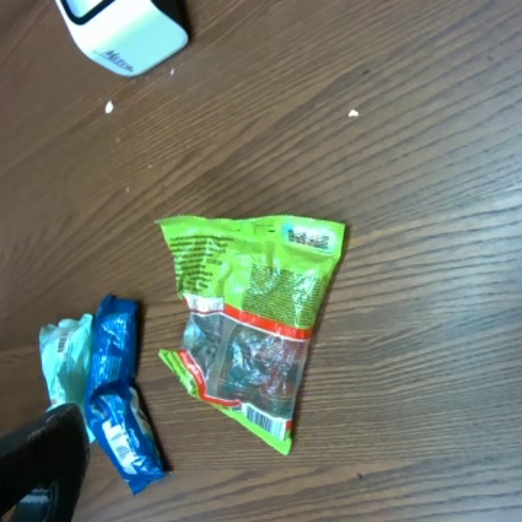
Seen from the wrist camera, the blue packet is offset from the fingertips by 7.2 inches left.
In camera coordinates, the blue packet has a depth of 17.3 inches.
